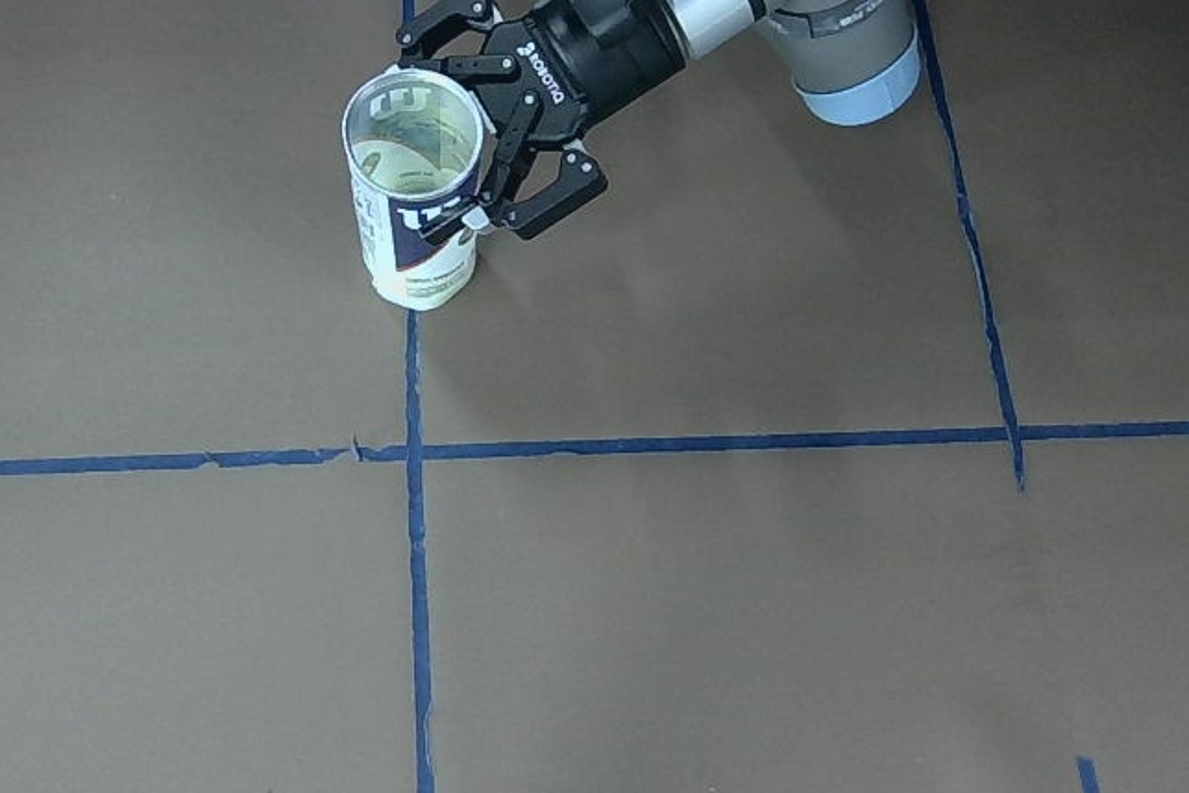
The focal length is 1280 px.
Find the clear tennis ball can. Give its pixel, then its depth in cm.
(409, 130), 75.2 cm
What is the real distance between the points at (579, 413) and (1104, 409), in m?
0.358
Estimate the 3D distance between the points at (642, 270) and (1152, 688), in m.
0.414
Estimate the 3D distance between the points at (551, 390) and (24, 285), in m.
0.367
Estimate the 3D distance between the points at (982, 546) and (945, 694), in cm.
10.0
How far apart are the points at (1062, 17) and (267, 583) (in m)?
0.739
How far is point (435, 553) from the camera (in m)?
0.810
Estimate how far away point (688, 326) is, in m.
0.881
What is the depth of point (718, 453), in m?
0.843
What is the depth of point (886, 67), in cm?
75.7
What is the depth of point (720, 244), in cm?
90.8
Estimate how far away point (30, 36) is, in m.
0.954
